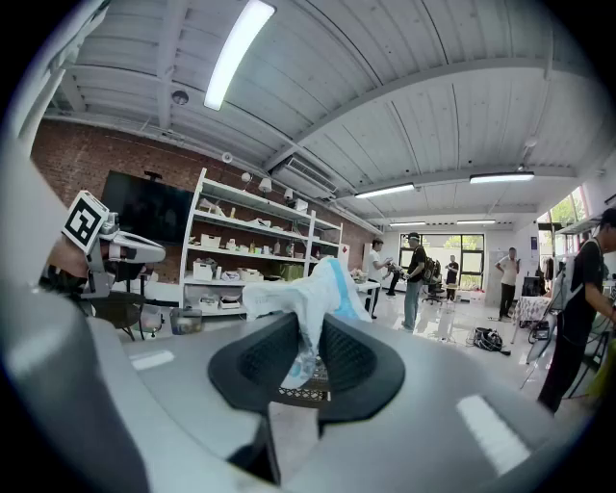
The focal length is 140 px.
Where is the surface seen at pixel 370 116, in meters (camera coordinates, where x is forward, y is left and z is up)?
(1.404, -0.735, 1.596)

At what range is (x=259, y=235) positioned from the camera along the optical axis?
270.1cm

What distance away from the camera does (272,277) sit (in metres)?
2.460

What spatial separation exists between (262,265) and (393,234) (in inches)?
204.34

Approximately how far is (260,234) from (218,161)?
1557mm

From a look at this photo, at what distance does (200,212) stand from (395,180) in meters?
3.416

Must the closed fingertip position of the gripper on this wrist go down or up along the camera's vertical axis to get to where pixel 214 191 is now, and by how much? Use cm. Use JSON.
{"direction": "up", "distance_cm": 82.1}

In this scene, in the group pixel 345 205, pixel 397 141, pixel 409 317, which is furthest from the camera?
pixel 345 205

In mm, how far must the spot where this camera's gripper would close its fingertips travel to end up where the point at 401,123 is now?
2352

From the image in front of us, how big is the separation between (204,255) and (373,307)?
3.135 meters

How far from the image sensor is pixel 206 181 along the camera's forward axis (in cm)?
152.3

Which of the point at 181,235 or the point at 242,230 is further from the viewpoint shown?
the point at 242,230

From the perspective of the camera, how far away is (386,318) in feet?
8.469

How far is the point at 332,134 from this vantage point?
6.062 ft

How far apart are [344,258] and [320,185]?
1872 mm

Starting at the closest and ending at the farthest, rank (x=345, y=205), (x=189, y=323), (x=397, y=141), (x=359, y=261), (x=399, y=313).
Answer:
(x=189, y=323) < (x=397, y=141) < (x=399, y=313) < (x=345, y=205) < (x=359, y=261)

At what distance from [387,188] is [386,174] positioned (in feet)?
1.239

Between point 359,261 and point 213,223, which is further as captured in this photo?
point 359,261

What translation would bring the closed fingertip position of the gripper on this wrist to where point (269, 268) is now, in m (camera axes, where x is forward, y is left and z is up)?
(2.769, 0.862, -0.462)

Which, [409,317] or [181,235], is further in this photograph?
[409,317]

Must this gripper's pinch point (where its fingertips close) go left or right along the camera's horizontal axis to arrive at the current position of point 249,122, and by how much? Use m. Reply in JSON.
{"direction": "left", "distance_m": 0.908}

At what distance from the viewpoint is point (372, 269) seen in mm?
2552

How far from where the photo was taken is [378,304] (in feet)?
11.565

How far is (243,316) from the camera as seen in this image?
6.364 feet

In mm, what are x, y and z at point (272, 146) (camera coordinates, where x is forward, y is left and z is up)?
(2239, 681, 1693)

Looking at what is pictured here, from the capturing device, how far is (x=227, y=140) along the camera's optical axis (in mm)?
2036

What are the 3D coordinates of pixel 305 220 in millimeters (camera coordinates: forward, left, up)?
(3083, 128, 494)
